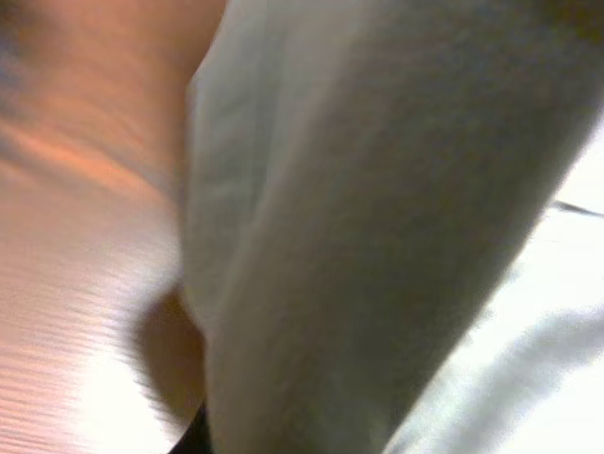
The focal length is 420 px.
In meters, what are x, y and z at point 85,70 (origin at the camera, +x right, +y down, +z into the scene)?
(-0.082, -0.059, 0.152)

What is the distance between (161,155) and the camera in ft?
0.53

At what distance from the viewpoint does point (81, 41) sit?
0.15 m

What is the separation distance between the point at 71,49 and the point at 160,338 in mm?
118

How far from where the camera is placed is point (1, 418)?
0.532 feet

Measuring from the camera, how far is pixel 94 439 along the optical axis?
0.556 ft

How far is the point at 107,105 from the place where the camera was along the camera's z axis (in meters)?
0.15

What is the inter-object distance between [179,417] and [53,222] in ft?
0.32

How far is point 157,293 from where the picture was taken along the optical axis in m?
0.17

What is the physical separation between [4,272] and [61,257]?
23mm

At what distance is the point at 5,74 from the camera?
147mm

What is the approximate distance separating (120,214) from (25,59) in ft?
0.22

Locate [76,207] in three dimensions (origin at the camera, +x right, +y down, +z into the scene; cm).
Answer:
(-8.9, -0.8, 15.7)

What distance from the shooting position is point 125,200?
16.0 centimetres

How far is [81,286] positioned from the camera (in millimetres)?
161

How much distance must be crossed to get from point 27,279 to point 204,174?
82mm

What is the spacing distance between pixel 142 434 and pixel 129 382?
24 mm

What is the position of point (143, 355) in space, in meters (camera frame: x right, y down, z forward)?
(-0.066, 0.053, 0.169)
